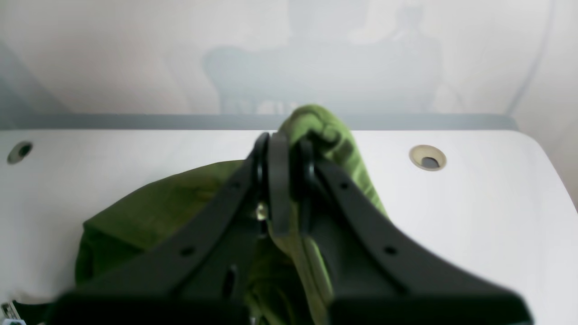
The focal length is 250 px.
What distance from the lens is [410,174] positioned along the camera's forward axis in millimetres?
473

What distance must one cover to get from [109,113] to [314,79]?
55.1 cm

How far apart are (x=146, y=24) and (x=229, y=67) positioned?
0.174 metres

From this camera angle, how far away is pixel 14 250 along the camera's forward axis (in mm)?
427

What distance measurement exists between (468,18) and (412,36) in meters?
0.096

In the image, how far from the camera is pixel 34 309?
36.3cm

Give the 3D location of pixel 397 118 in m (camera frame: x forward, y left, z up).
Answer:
(0.608, -0.263, 0.110)

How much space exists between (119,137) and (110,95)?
117mm

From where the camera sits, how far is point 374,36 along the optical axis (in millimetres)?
476

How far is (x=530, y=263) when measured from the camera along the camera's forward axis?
361mm

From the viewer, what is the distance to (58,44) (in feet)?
1.726

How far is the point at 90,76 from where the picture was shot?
22.85 inches

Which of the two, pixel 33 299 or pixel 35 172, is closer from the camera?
pixel 33 299

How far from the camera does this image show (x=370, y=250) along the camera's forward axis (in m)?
0.056

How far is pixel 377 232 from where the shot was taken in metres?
0.063

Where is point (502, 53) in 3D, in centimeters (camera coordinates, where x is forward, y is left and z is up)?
(48.2, -42.0, 21.6)

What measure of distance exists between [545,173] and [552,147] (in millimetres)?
303

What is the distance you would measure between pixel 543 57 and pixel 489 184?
0.289 m

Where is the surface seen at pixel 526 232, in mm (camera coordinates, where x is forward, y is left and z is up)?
(389, -377, -111)

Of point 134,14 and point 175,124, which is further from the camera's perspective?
point 175,124

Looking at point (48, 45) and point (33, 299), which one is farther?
point (48, 45)
